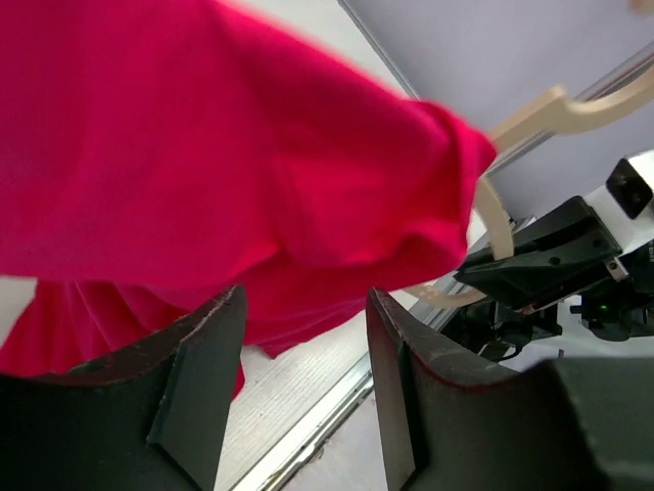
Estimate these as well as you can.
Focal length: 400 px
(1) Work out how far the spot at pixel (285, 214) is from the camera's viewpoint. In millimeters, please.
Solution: around 197 mm
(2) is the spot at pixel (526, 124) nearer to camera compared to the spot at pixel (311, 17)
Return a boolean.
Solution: true
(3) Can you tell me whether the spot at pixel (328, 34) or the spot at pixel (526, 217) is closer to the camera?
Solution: the spot at pixel (328, 34)
